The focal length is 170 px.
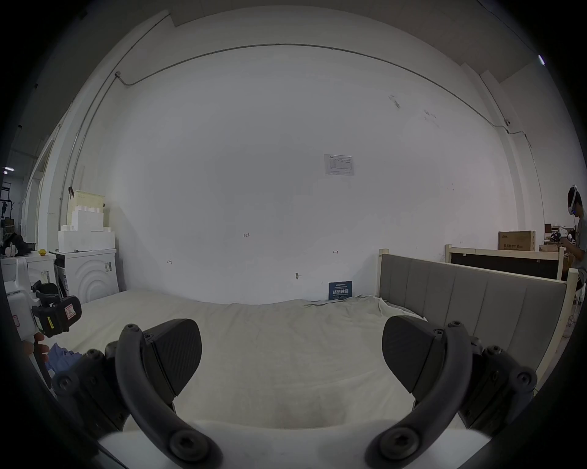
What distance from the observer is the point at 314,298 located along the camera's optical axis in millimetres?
1160

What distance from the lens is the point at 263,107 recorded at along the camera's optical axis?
1152mm

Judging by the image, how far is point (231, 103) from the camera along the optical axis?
113.7 centimetres

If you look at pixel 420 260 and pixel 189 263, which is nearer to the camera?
pixel 420 260

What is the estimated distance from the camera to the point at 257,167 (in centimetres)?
115.2

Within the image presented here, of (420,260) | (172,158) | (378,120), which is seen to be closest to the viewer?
(420,260)

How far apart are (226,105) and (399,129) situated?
1.551m

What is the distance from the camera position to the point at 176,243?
1113mm

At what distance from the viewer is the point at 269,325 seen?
768 millimetres

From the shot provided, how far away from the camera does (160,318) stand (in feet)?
2.218

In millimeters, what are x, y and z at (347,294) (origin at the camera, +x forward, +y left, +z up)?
(1172, -385, -430)

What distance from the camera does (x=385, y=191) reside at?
1201mm

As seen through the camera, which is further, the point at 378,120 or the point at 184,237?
the point at 378,120

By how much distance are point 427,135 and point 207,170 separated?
207.6 centimetres

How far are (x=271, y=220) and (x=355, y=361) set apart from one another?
3.091ft

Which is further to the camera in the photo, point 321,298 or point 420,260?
point 321,298

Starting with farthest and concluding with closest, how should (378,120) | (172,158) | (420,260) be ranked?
(378,120), (172,158), (420,260)

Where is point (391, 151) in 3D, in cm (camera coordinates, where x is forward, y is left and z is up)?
(120.8, -82.0, 70.0)

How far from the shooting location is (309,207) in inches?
46.15

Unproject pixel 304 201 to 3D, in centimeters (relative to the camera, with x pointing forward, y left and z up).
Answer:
(117.0, -7.4, 23.2)

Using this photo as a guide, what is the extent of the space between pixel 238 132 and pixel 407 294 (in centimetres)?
154.4

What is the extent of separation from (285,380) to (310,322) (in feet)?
1.331

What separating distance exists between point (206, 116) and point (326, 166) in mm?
1105
